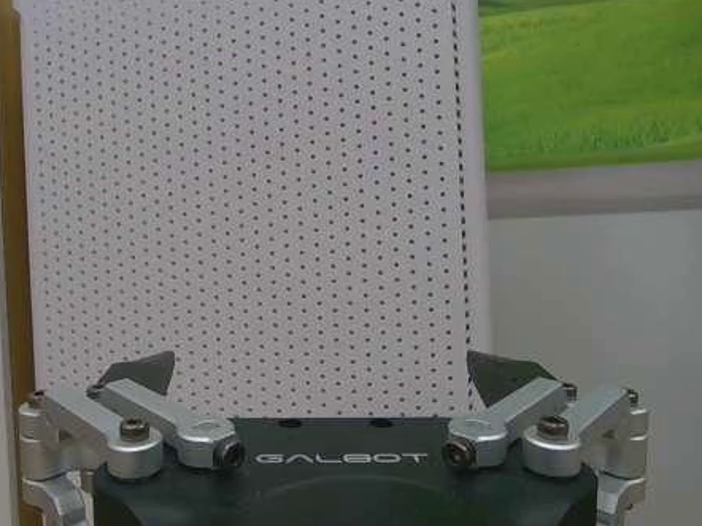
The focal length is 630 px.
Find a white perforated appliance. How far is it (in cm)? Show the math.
Location: (253, 92)
Endpoints: (27, 165), (482, 145)
Apparent size = √((482 - 27)² + (165 - 145)²) = 455 px
Real size ≈ 53.4 cm
Distance from the camera = focal length · real size / apparent size = 630 · 53.4 / 455 = 73.9 cm
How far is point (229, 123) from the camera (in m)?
0.698
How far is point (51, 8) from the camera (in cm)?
74.6
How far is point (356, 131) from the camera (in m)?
0.663
